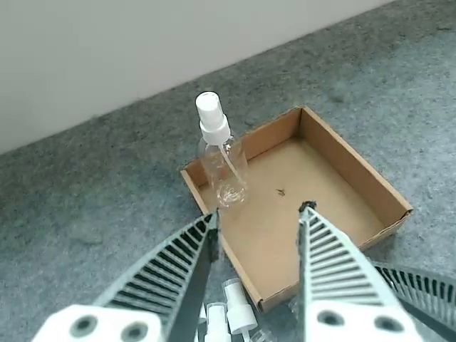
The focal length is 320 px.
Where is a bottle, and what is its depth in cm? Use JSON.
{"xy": [221, 151], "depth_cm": 26.9}
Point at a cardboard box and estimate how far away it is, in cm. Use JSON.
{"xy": [300, 160], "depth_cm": 36.1}
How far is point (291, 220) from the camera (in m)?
0.323
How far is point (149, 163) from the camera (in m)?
0.393
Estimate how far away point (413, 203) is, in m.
0.315
